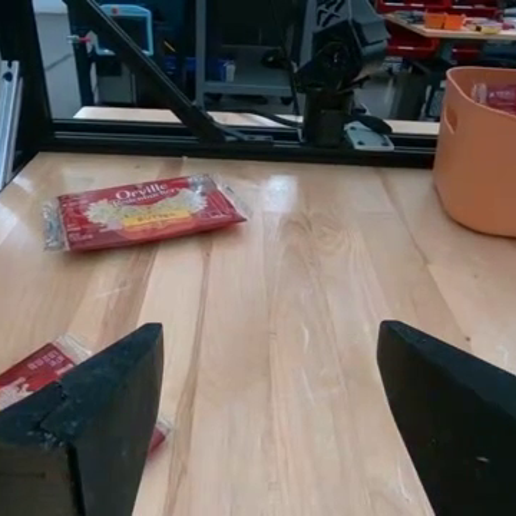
Which side would I find the red popcorn bag near (156, 209) on relative to my fingers, left or right?
left

Nearer to the end effector: the snack wrapper near (65, 353) or the basket near (510, 199)?
snack wrapper

Please estimate how far the red popcorn bag near (156, 209) lies ahead of the gripper tips along its pointing axis. In cm, please. Digits only.
31.7

